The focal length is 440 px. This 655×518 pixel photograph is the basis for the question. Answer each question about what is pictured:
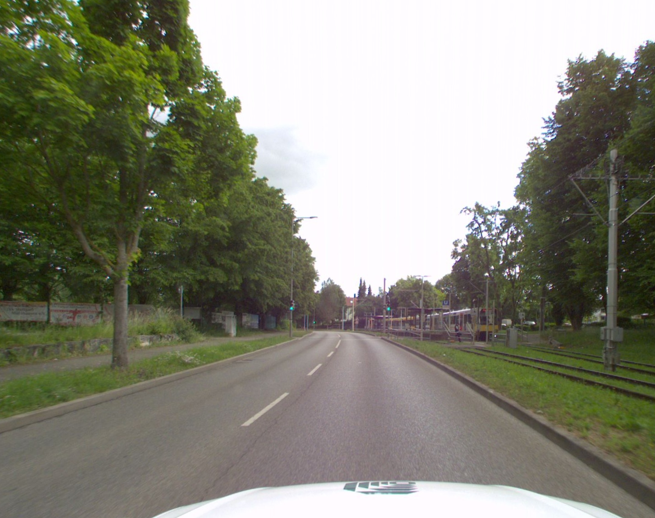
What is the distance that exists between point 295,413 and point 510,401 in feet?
11.4

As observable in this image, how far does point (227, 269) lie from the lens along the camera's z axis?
3084 cm

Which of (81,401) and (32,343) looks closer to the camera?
(81,401)

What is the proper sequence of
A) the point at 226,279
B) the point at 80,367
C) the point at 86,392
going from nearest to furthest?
the point at 86,392
the point at 80,367
the point at 226,279

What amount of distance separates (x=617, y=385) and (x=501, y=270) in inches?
1771

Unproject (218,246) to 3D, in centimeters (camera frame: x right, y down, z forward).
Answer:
(-783, -76, 3380)

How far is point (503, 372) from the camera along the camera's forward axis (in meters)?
9.50

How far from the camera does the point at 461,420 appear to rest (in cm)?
615

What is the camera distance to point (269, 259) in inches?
1425

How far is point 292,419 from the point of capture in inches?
262

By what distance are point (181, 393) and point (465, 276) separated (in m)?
65.4

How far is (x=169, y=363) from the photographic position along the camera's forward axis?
13.3m

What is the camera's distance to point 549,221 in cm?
3290

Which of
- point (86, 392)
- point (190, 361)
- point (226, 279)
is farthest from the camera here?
point (226, 279)

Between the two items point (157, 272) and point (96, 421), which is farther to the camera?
point (157, 272)

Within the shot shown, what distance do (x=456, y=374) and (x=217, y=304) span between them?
89.6 ft

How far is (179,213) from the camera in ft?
46.8

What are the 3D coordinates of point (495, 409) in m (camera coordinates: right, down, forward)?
(2.76, 2.42, 6.72)

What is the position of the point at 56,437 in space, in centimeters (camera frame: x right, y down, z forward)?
(-353, 234, 596)

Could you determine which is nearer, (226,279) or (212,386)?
(212,386)

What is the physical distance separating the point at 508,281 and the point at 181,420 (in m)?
54.3

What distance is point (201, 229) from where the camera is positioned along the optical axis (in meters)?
27.8

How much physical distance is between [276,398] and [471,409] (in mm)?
3728
